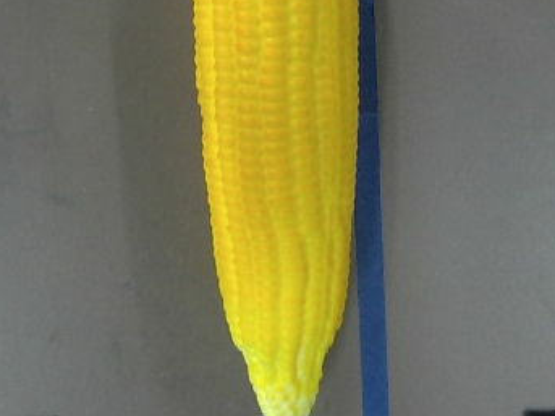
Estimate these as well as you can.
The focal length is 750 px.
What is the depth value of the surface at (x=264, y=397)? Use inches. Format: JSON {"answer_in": 9.8}
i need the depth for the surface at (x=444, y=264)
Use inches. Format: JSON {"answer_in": 11.0}
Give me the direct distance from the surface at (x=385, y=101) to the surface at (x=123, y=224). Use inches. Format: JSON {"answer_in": 4.0}
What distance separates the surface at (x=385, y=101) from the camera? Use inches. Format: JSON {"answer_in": 10.4}
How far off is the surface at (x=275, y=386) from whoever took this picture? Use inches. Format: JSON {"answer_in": 9.6}
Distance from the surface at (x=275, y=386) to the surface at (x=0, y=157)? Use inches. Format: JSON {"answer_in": 4.6}
